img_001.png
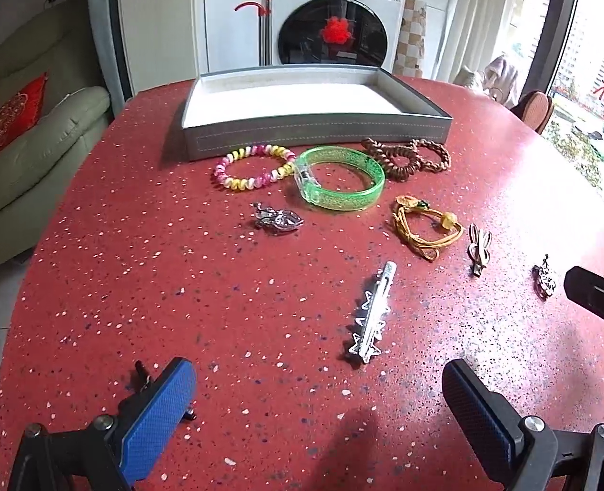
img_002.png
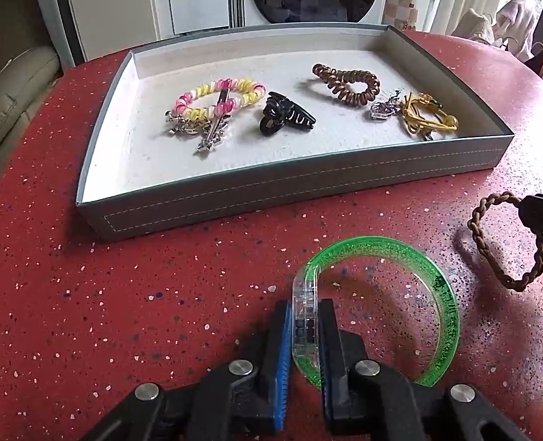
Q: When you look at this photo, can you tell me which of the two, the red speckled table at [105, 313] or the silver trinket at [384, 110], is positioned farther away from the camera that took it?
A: The silver trinket.
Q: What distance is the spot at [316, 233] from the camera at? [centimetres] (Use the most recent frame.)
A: 16.5 cm.
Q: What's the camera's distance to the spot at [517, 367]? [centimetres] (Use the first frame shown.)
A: 13.5 cm.
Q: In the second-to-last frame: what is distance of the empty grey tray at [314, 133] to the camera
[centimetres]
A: 27.3 cm.
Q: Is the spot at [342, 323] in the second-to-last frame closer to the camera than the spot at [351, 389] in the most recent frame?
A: No.
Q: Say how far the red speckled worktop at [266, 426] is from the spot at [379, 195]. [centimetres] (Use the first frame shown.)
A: 18.4 cm.
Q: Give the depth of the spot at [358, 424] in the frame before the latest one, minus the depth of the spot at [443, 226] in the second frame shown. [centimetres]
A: -4.4 cm.
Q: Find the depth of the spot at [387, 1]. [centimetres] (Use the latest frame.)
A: 100.6 cm.
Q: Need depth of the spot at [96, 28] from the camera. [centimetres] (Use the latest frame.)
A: 67.6 cm.
